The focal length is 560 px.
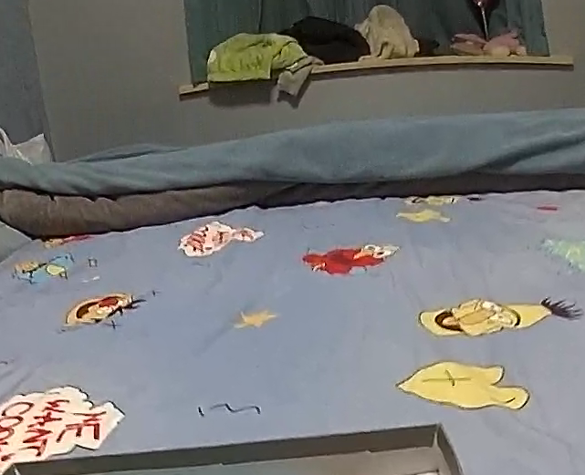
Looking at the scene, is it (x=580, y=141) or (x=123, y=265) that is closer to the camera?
(x=123, y=265)

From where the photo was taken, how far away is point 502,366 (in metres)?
0.422

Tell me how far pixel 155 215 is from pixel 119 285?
15.50 inches

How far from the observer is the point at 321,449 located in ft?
1.008

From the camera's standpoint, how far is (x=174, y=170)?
48.39 inches

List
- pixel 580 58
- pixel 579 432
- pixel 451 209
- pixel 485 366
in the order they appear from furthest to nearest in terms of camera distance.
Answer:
1. pixel 580 58
2. pixel 451 209
3. pixel 485 366
4. pixel 579 432

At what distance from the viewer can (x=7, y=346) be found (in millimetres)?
645

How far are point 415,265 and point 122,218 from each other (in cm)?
71.8

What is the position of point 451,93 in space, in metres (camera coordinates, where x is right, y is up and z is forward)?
(0.635, 0.608, 2.187)

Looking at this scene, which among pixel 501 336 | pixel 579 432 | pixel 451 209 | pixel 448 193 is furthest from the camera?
pixel 448 193

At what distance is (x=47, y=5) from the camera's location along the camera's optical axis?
227.4 centimetres

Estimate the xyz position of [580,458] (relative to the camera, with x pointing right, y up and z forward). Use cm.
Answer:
(18.0, -12.6, 29.3)

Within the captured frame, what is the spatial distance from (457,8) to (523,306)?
252.9cm

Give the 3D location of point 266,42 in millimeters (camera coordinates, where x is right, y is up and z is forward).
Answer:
(-99, 827, 2263)

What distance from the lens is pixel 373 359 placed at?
18.53 inches

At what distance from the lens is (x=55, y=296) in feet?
2.638

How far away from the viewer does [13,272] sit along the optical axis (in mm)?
941

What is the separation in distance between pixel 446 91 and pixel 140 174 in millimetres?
1423

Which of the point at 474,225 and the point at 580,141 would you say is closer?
the point at 474,225

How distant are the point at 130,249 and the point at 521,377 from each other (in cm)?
76.6

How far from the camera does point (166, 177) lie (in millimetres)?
1219

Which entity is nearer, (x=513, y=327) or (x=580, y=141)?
(x=513, y=327)

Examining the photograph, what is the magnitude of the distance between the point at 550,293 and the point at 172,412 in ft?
1.323
